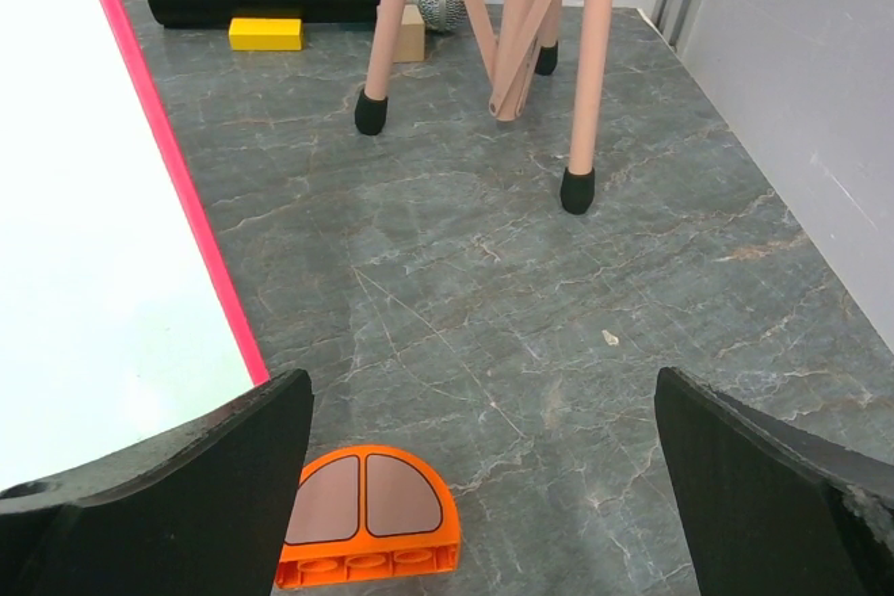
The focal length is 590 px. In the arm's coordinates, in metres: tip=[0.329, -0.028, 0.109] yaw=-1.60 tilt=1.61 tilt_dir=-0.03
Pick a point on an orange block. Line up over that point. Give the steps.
Orange block: at (366, 514)
Spot straight below the gripper: (461, 529)
Gap right in the picture ~ -0.033 m
Gap up in the picture ~ -0.009 m, ignoring height (the point only appears above the landing spot because of the viewpoint)
Picture right, in the arm's axes = (cos(yaw), sin(yaw)) = (cos(-1.60), sin(-1.60)) = (-0.029, -1.000)
Picture up, in the arm's axes = (-sin(yaw), cos(yaw)) = (1.000, -0.029)
Move = gap right * picture right + gap up * picture up = -0.033 * (-0.029, -1.000) + (-0.009) * (1.000, -0.029) = (-0.008, 0.033) m
Goal = tip + move = (0.329, -0.028) + (-0.008, 0.033) = (0.321, 0.005) m
Distance to move = sqrt((-0.008)**2 + 0.033**2) = 0.034 m
Lined up before the move (within 0.02 m)? 0.034 >= 0.02, so no
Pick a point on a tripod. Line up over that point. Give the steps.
Tripod: at (514, 53)
Spot straight below the gripper: (461, 529)
Gap right in the picture ~ 0.018 m
Gap up in the picture ~ 0.253 m
Picture right, in the arm's axes = (cos(yaw), sin(yaw)) = (cos(-1.60), sin(-1.60)) = (-0.029, -1.000)
Picture up, in the arm's axes = (-sin(yaw), cos(yaw)) = (1.000, -0.029)
Move = gap right * picture right + gap up * picture up = 0.018 * (-0.029, -1.000) + 0.253 * (1.000, -0.029) = (0.252, -0.025) m
Goal = tip + move = (0.329, -0.028) + (0.252, -0.025) = (0.581, -0.053) m
Distance to move = sqrt(0.252**2 + (-0.025)**2) = 0.253 m
Lined up before the move (within 0.02 m)? 0.253 >= 0.02, so no
